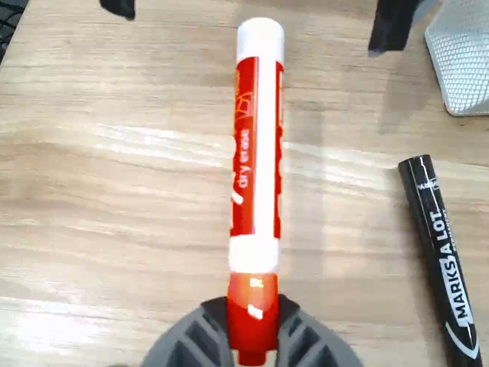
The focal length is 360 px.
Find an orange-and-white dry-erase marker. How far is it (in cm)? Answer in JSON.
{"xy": [260, 37], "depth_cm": 12.6}
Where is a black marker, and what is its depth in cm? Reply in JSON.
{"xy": [418, 174], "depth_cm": 20.0}
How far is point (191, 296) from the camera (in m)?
0.189
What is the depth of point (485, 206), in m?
0.220
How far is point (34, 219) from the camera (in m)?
0.188
